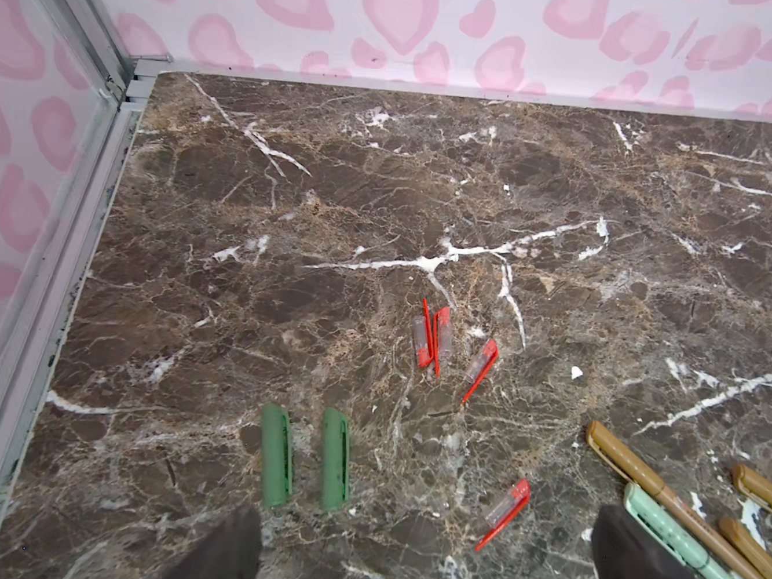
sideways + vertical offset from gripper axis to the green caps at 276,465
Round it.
9 cm left, 11 cm down.

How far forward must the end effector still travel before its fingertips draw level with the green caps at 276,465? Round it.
11 cm.

